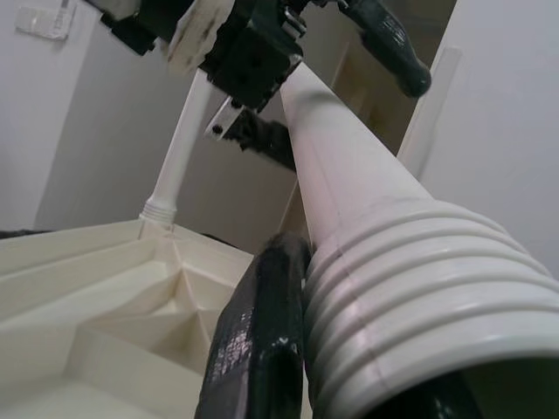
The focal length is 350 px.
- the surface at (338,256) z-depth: 7.1 cm
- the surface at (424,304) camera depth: 6.0 cm
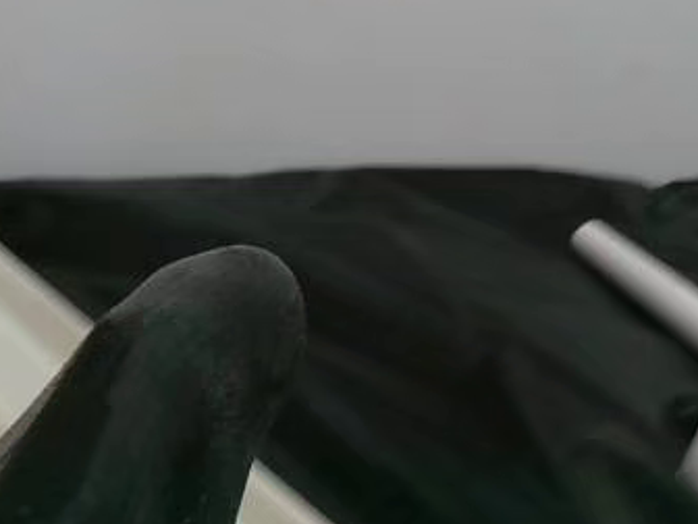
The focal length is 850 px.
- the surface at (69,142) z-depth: 47.6 cm
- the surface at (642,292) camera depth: 59.3 cm
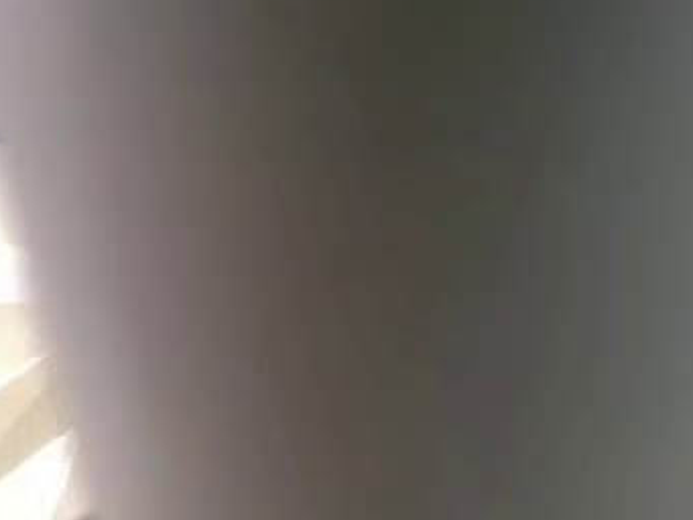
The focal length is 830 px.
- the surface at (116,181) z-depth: 5.5 cm
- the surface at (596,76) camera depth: 4.6 cm
